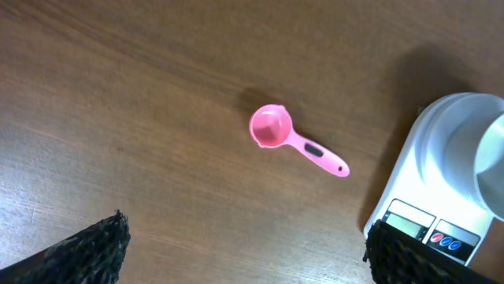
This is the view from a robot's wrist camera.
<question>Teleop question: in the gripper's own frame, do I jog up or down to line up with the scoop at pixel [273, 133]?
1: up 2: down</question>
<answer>2</answer>
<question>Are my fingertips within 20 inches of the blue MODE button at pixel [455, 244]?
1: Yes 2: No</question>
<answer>1</answer>
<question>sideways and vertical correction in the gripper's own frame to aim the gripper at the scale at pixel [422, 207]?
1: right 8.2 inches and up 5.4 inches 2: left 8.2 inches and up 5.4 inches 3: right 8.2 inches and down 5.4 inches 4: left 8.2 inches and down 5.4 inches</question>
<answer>3</answer>
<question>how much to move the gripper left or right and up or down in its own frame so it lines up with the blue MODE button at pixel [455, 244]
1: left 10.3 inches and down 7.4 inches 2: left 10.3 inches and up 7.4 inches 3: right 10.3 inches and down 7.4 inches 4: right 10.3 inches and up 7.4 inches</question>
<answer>3</answer>
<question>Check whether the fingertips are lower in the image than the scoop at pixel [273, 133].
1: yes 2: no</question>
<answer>1</answer>
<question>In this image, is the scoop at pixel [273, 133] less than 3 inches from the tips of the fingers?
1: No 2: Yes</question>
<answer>1</answer>
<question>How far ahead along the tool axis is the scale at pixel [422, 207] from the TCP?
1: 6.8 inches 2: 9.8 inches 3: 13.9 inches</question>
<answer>1</answer>
